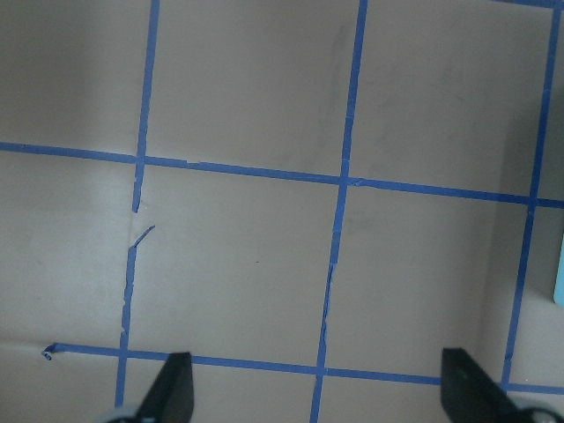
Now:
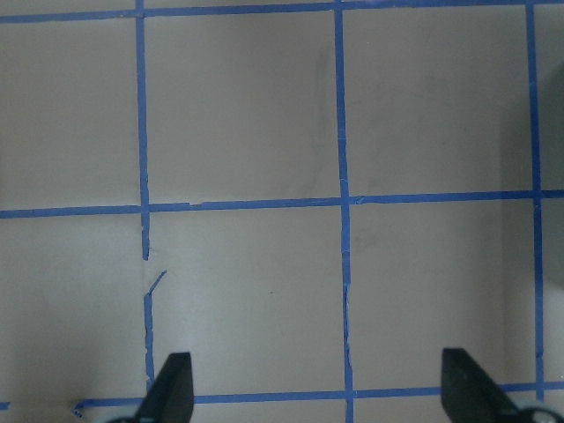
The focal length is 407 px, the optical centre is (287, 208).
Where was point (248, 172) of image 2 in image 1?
[250, 138]
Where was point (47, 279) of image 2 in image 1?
[31, 218]
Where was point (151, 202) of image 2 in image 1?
[147, 154]
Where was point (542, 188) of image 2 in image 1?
[538, 196]
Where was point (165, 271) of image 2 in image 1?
[153, 226]
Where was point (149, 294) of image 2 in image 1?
[134, 247]
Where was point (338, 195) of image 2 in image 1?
[338, 174]
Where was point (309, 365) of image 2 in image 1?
[285, 337]
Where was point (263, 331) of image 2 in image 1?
[243, 299]
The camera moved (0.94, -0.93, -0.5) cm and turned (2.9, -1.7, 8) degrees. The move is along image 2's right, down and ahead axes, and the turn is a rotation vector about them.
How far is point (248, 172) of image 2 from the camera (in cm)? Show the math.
Same point in image 1: (250, 138)
Lens distortion: small
Corrected for the turn = (250, 138) rotated by (-2.9, 1.7, -8) degrees = (254, 164)
Parallax in y = 164 - 172 = -8 px, too small to triangulate
Depth by eye: about 50.3 cm
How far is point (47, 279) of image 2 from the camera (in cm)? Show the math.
Same point in image 1: (31, 218)
Lens distortion: small
Corrected for the turn = (31, 218) rotated by (-2.9, 1.7, -8) degrees = (52, 273)
Parallax in y = 273 - 279 = -6 px, too small to triangulate
Depth by eye: about 50.2 cm
